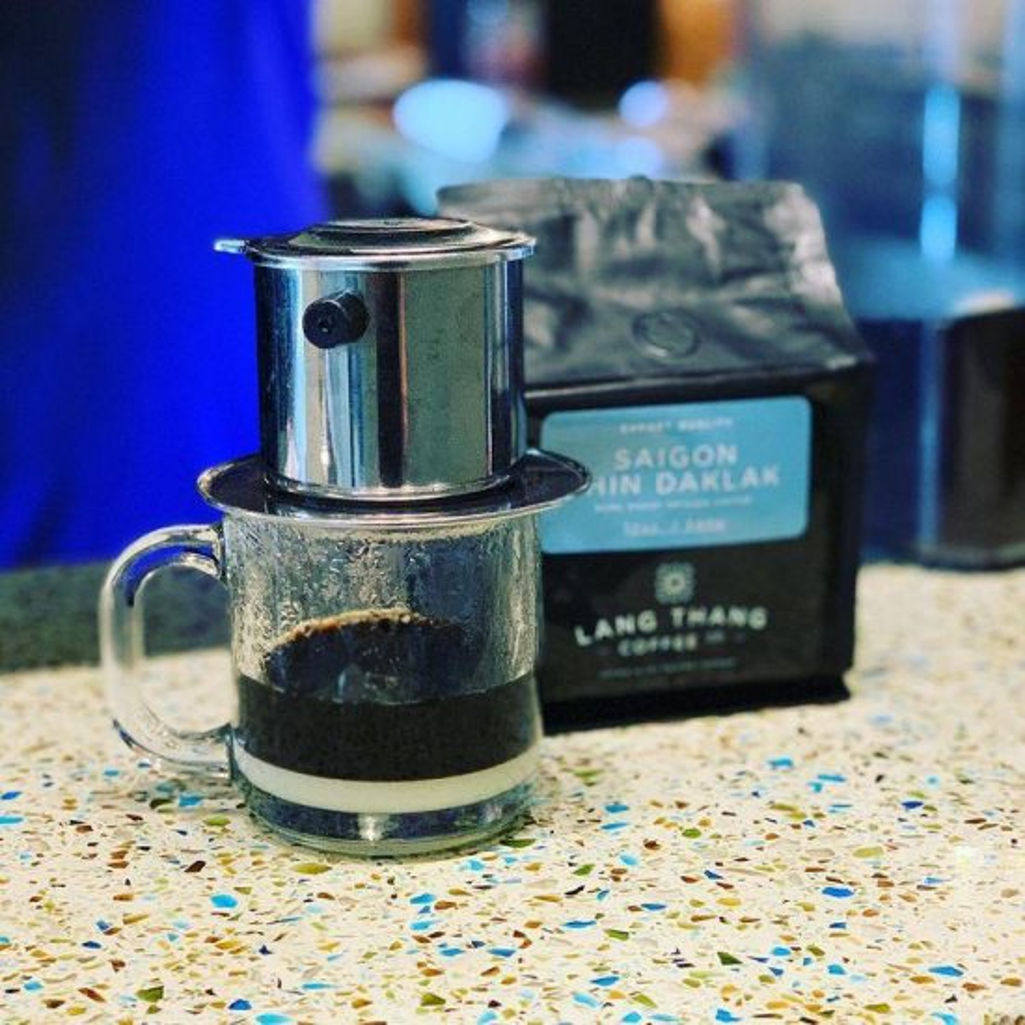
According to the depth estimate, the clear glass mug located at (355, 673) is 668 millimetres from the camera.
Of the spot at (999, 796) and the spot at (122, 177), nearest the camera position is the spot at (999, 796).
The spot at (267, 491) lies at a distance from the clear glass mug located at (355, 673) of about 52 millimetres.
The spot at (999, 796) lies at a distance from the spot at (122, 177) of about 377 millimetres.
